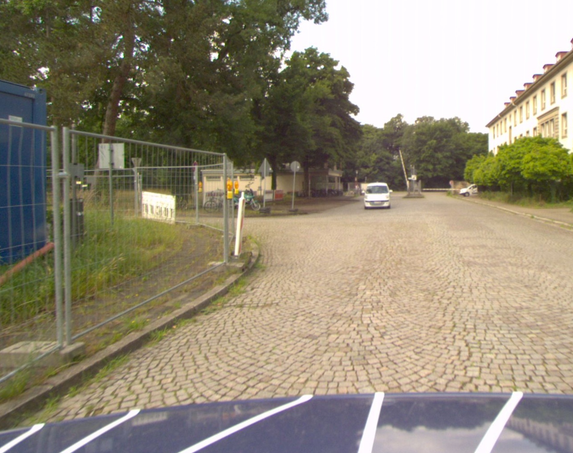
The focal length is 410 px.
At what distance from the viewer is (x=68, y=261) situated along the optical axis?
7.91 m

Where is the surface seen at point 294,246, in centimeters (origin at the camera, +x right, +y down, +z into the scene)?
(34, 53, 1135)

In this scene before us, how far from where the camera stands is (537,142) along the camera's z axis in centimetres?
2598

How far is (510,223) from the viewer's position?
53.0 ft

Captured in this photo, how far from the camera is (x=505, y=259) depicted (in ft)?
27.7

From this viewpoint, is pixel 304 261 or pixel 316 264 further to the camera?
pixel 304 261

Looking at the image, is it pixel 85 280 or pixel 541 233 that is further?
pixel 541 233

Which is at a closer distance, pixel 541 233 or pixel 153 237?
pixel 153 237

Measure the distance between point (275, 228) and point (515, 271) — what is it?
10.3 m

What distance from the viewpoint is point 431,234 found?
41.7ft

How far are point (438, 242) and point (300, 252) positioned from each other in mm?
3957

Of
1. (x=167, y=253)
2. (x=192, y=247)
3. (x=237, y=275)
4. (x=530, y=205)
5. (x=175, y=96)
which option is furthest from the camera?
(x=175, y=96)

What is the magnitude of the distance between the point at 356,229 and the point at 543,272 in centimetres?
836

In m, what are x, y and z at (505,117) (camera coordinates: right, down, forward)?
(31.76, -15.58, 52.57)

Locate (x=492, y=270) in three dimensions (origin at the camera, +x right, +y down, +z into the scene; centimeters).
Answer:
(404, 88, 739)

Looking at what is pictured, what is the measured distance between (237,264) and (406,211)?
60.5ft

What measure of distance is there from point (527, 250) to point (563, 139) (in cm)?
2924

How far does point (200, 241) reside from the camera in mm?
12058

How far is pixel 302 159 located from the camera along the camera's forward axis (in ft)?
150

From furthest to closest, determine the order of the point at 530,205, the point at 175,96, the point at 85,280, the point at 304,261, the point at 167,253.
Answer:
1. the point at 175,96
2. the point at 530,205
3. the point at 167,253
4. the point at 304,261
5. the point at 85,280

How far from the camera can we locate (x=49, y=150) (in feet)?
12.6

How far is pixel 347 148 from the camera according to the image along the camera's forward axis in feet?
156

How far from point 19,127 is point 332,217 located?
15542 millimetres
